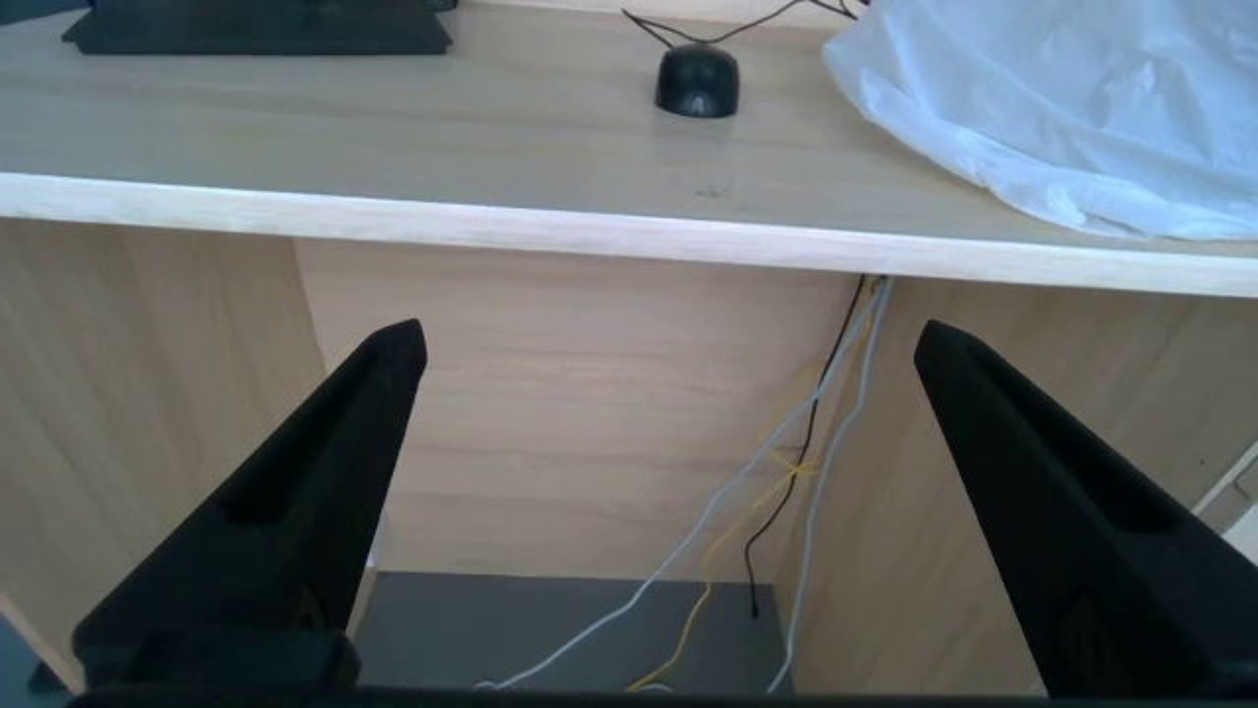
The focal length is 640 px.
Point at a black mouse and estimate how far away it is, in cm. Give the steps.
Position in the image: (696, 85)
Edges: (657, 80), (738, 80)
Apparent span = 738 - 657 = 81 px
True span ≈ 4.9 cm
Distance = focal length · true span / apparent span = 640 · 4.9 / 81 = 38.7 cm
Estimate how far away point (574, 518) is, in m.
1.095
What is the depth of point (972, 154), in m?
0.302
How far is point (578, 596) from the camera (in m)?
1.142
